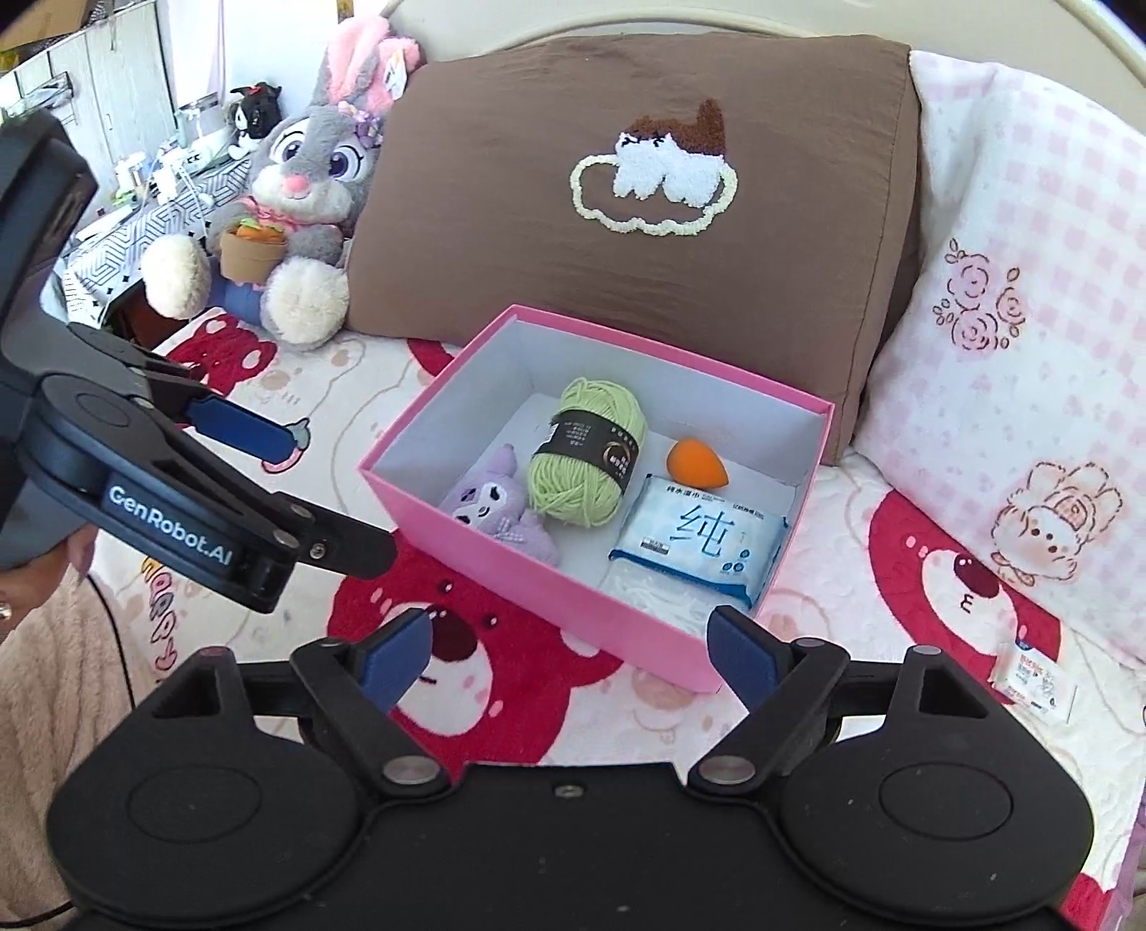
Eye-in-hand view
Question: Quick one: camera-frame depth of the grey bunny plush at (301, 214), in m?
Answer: ~0.576 metres.

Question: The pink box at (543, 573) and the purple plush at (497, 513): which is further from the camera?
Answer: The purple plush.

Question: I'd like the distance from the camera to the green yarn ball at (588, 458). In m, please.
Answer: ~0.398 metres.

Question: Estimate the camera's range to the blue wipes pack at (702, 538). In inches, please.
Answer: ~15.8 inches.

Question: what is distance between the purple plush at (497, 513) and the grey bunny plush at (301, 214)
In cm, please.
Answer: ~51.7 centimetres.

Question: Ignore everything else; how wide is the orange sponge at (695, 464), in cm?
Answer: ~5.2 centimetres.

